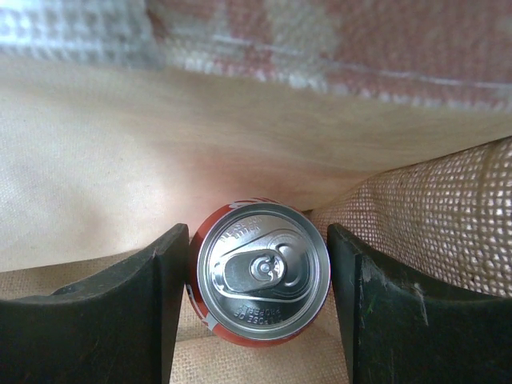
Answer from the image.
Report fingertip-to-red beverage can range.
=> 3.4 cm
